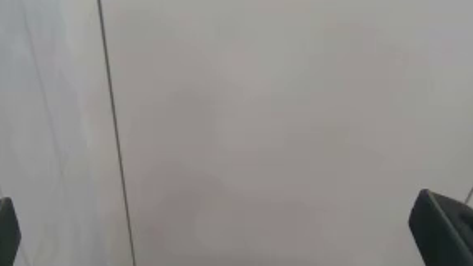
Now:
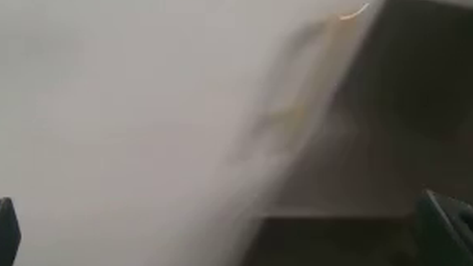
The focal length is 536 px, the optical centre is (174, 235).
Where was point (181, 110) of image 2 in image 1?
out of view
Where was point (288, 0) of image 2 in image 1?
out of view
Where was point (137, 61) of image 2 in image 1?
out of view
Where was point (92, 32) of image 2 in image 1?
out of view
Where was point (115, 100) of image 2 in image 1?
out of view
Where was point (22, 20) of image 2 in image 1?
out of view
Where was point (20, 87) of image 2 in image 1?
out of view
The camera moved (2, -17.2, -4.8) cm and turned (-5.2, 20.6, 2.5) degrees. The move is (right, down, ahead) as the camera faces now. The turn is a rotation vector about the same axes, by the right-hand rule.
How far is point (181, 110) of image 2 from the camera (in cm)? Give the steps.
Match in image 1: out of view, so can't triangulate
Estimated depth ≈ 42.2 cm
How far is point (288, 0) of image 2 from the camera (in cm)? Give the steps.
Match in image 1: out of view, so can't triangulate
Estimated depth ≈ 35.7 cm
